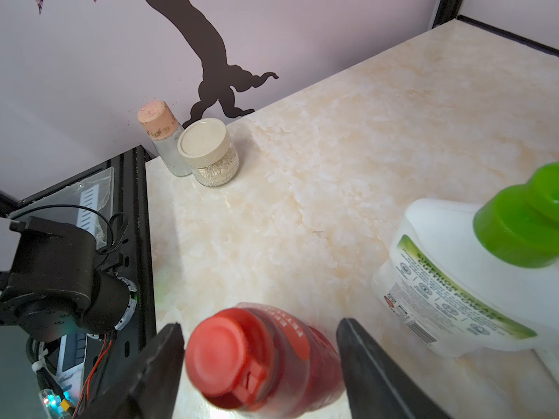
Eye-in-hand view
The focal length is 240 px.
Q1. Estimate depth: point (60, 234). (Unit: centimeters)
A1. 20.5

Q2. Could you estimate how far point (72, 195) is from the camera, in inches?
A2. 17.0

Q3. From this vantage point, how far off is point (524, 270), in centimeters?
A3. 11.5

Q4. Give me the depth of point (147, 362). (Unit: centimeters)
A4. 7.0

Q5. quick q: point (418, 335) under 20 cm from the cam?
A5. no

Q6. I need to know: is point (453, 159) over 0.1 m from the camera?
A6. yes

